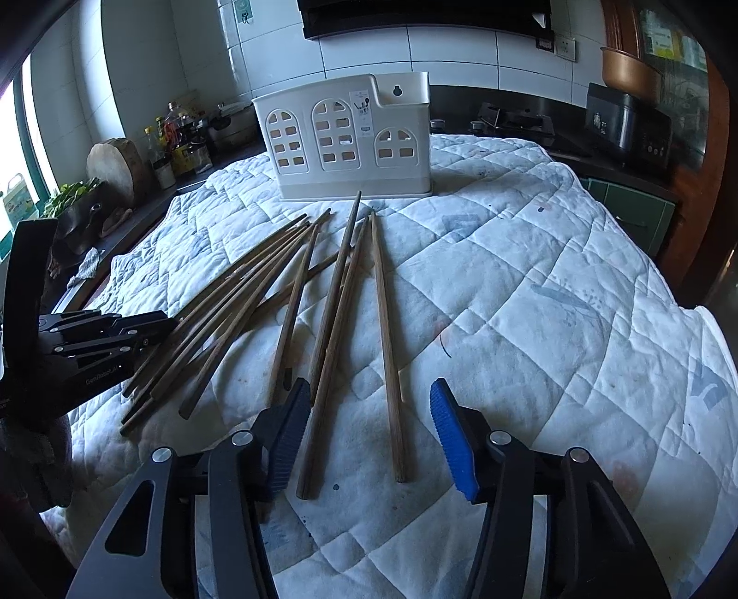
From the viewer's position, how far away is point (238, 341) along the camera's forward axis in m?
0.181

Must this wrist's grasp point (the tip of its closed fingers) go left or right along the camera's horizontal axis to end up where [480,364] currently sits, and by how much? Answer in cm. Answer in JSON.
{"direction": "right", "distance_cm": 6.2}

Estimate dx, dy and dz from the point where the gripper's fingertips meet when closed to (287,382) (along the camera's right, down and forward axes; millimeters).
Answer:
(-47, 3, 26)

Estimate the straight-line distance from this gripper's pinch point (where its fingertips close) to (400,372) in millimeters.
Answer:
28

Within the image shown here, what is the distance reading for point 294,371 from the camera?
0.160 metres

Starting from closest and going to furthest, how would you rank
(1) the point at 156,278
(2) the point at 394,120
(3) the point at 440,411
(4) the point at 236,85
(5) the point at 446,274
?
(3) the point at 440,411, (5) the point at 446,274, (2) the point at 394,120, (1) the point at 156,278, (4) the point at 236,85

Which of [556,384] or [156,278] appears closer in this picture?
[556,384]

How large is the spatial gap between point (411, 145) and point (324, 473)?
0.290 meters

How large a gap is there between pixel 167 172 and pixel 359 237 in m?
0.909

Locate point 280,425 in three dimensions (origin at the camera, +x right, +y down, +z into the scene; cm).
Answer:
(-2.7, 3.5, 8.1)

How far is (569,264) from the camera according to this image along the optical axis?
19.3 centimetres

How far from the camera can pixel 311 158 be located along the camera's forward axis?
0.281m

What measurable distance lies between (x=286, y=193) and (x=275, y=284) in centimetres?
17.4

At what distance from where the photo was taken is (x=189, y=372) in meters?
0.166

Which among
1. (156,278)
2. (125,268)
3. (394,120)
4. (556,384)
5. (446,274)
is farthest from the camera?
(125,268)

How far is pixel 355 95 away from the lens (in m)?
0.216

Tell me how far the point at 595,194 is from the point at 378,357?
0.748 meters

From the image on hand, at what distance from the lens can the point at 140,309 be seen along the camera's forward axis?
0.230 metres

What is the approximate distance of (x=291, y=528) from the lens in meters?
0.099

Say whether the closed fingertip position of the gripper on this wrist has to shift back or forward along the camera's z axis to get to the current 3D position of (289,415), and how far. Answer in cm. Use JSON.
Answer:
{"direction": "back", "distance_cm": 4.0}

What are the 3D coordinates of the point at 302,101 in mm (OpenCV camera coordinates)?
(-67, -220, 228)

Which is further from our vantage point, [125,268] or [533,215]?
[125,268]

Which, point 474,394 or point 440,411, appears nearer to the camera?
point 440,411

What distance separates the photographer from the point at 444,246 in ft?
0.740

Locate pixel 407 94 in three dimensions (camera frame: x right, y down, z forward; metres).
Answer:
(0.045, -0.249, 0.249)

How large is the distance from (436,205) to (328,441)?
0.808 ft

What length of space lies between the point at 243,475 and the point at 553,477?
0.274ft
